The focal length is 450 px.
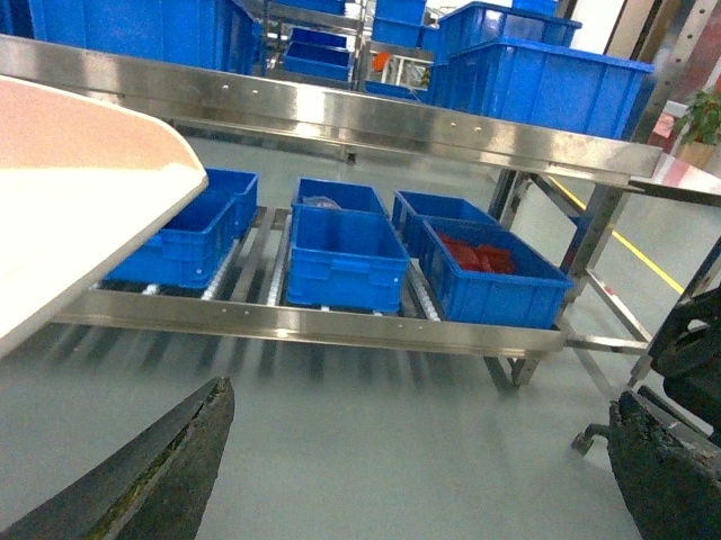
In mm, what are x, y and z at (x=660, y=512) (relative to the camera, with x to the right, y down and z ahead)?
(53, 42, 81)

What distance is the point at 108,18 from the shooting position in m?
0.83

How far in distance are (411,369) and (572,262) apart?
0.65m

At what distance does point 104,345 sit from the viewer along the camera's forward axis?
4.864ft

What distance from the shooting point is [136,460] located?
2.95 inches

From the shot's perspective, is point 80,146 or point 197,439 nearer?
point 197,439

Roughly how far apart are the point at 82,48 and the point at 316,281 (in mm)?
701

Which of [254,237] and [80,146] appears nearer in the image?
[80,146]

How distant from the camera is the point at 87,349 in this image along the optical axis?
1.46 metres

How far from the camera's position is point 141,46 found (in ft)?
2.83

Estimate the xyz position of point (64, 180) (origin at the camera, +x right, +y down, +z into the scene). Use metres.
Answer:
(-0.166, -0.054, 0.246)

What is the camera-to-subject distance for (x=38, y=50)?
811 mm

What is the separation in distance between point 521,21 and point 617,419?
1.60 metres

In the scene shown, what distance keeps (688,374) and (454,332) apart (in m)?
0.61

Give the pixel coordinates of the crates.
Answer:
[344, 249]

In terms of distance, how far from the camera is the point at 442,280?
1.35m

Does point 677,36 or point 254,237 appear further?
point 254,237

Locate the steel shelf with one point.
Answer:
[337,114]

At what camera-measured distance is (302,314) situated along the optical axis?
1.17 meters
